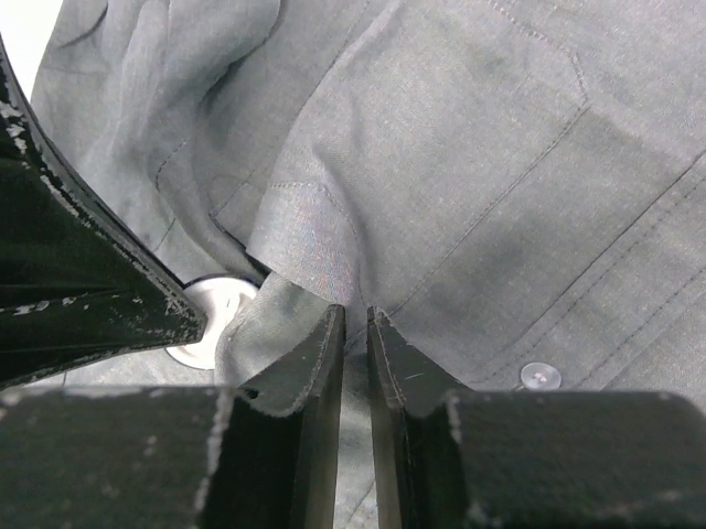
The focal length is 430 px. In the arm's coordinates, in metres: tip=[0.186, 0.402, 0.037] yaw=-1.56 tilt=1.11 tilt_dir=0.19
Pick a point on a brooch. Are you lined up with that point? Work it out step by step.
Brooch: pixel (215, 314)
Where the gripper would land, going straight down: (359, 317)
Error right in the picture ≈ -0.055 m
Error up in the picture ≈ 0.003 m
Picture right, in the arm's axes = (cos(yaw), sin(yaw)) = (cos(-1.56), sin(-1.56)) = (0.011, -1.000)
Picture up, in the arm's axes = (-sin(yaw), cos(yaw)) = (1.000, 0.011)
Move = error right × picture right + error up × picture up = -0.055 × (0.011, -1.000) + 0.003 × (1.000, 0.011) = (0.002, 0.055) m
Target = tip + move = (0.186, 0.402) + (0.002, 0.055) = (0.188, 0.457) m
Distance to move = √(0.002² + 0.055²) = 0.055 m
Lined up (within 0.02 m)? 0.055 ≥ 0.02, so no
